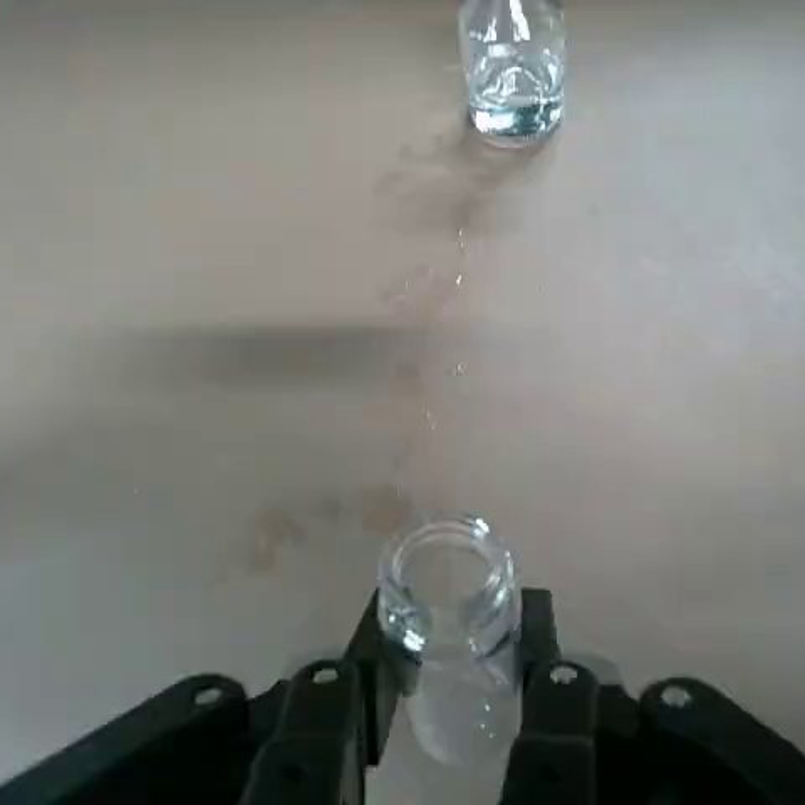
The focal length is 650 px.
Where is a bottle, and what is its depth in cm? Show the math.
Position in the image: (514, 41)
Edge pixels: (465, 72), (564, 72)
Apparent size = 564 - 465 = 99 px
Actual size ≈ 5.6 cm
Depth = focal length × actual size / apparent size = 650 × 5.6 / 99 = 36.8 cm
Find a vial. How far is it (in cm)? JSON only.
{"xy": [450, 611], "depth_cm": 13.0}
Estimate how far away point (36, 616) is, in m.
0.288
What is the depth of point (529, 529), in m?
0.286
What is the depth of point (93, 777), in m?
0.084
